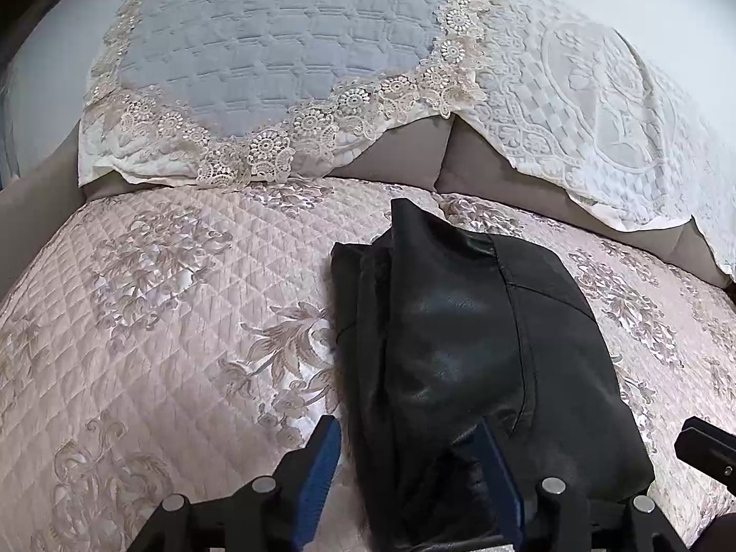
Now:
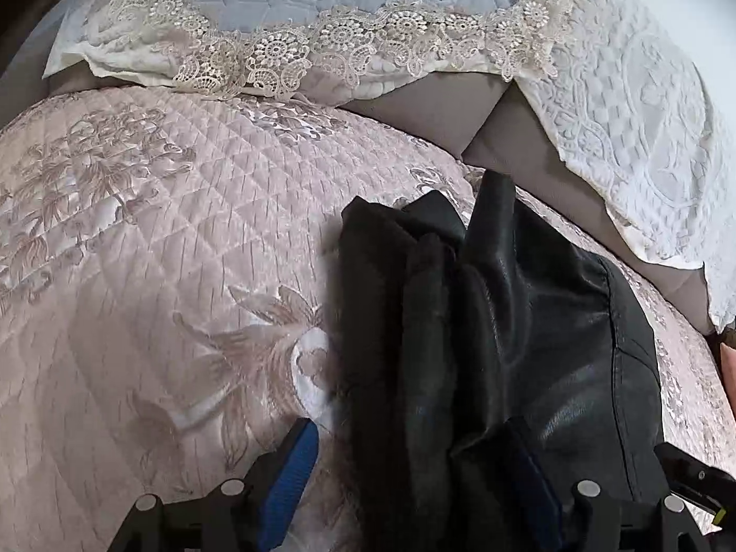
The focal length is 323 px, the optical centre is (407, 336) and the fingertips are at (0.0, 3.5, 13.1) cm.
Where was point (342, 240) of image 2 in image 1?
[333, 271]
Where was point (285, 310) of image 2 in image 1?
[303, 312]
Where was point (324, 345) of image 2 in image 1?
[326, 326]
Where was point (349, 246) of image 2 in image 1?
[337, 273]
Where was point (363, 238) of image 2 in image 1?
[344, 268]
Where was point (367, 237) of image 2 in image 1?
[348, 266]
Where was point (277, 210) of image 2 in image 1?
[291, 262]
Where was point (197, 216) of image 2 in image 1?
[244, 273]
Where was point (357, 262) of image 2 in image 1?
[342, 281]
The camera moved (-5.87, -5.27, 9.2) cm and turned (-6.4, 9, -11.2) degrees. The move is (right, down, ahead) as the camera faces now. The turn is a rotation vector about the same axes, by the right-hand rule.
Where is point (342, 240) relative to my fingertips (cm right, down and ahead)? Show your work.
In image 1: (333, 271)
Lens distortion: small
Without the rotation = (333, 271) rotated by (6.4, -9, 11.2) degrees = (293, 209)
Parallax in x = 293 - 342 = -49 px
Pixels from centre = 293 - 407 = -114 px
Depth = (focal length * move right - pixels from centre * move ahead) / parallax = (323 * (-5.87) - (-114) * 9.2) / (-49) = (-1896.01 - (-1048.8)) / (-49) = -847.21 / (-49) = 17.3 cm
Right of the camera ~ -3.6 cm
Down from the camera ~ -5.4 cm
Offset = (right, down, depth) - fingertips = (-3.6, -5.4, 17.3) - (0.0, 3.5, 13.1) = (-3.6, -8.9, 4.2) cm
Between the fingers? no
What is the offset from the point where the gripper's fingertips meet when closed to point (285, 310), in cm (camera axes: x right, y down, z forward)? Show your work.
In image 1: (303, 312)
Lens distortion: small
Without the rotation = (303, 312) rotated by (6.4, -9, 11.2) degrees = (252, 246)
Parallax in y = 246 - 310 = -64 px
Pixels from centre = 246 - 336 = -90 px
Depth = (focal length * move down - pixels from centre * move ahead) / parallax = (323 * (-5.27) - (-90) * 9.2) / (-64) = (-1702.21 - (-828)) / (-64) = -874.21 / (-64) = 13.7 cm
Right of the camera ~ -5.4 cm
Down from the camera ~ -1.2 cm
Offset = (right, down, depth) - fingertips = (-5.4, -1.2, 13.7) - (0.0, 3.5, 13.1) = (-5.4, -4.7, 0.6) cm
Between the fingers? no
